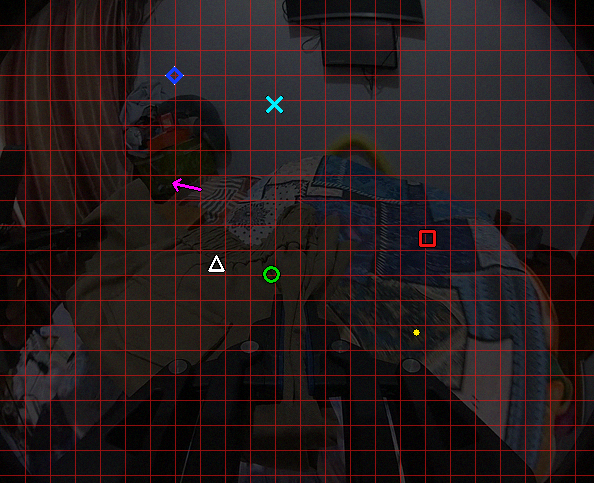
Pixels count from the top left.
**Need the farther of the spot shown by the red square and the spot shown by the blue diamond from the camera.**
the spot shown by the blue diamond

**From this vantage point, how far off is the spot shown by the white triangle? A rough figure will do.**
approximately 0.20 meters

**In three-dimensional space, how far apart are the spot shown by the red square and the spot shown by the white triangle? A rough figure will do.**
approximately 0.40 meters

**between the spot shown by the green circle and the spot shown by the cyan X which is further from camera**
the spot shown by the cyan X

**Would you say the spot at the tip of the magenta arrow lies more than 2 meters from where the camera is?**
no

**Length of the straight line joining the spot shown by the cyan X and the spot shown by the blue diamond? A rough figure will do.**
approximately 0.91 meters

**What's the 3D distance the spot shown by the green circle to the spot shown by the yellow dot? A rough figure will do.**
approximately 0.20 meters

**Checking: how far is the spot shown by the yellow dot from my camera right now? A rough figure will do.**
approximately 0.24 meters

